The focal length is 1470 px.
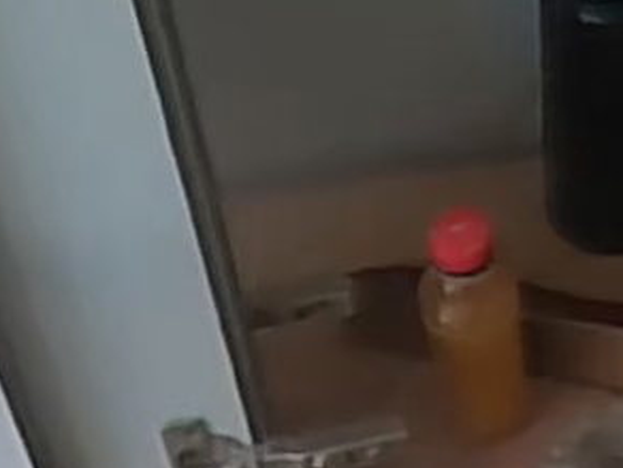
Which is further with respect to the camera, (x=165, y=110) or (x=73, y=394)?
(x=73, y=394)

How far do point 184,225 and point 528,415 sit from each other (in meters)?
0.263

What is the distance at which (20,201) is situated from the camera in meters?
0.632

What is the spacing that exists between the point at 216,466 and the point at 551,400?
19.7 centimetres

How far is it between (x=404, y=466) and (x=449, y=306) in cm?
12.2

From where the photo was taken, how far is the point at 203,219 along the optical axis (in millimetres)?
661

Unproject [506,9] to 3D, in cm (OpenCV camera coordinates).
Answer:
(10.5, -12.1, 78.9)

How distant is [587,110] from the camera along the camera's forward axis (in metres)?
0.810

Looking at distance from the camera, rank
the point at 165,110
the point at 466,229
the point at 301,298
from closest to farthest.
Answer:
1. the point at 165,110
2. the point at 466,229
3. the point at 301,298

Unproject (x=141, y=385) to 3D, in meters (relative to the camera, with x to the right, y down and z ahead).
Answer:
(-0.078, 0.070, 0.698)

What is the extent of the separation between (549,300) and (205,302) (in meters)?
0.230

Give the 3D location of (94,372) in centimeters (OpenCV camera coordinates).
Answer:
(-9.9, 6.4, 69.5)

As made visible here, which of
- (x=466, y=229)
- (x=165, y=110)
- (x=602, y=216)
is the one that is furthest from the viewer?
(x=602, y=216)

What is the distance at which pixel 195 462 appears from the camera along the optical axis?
2.386 ft

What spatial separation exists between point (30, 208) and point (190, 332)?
3.63 inches

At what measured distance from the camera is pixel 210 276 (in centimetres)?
66.4

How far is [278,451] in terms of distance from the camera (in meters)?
0.714

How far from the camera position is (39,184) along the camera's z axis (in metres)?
0.628

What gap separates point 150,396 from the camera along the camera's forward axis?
2.303ft

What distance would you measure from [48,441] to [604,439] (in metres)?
0.295

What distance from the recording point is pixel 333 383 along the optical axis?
861 millimetres

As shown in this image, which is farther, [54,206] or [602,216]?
[602,216]

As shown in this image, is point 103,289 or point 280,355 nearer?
point 103,289
